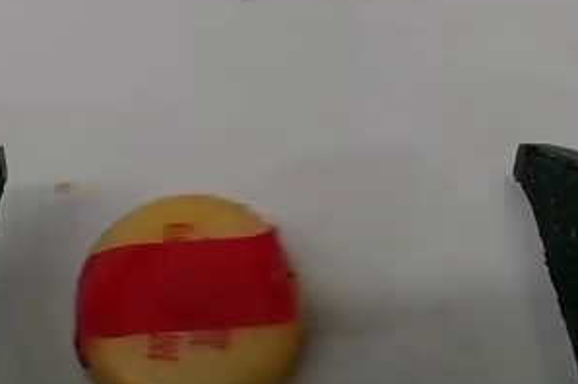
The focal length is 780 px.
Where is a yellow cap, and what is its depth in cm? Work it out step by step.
Location: (196, 272)
Edges: (78, 320), (299, 320)
Apparent span = 299 - 78 = 221 px
True span ≈ 2.6 cm
Depth = focal length * true span / apparent span = 780 * 2.6 / 221 = 9.2 cm
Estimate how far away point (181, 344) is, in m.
0.09
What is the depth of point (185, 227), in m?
0.10
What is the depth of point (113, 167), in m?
0.11
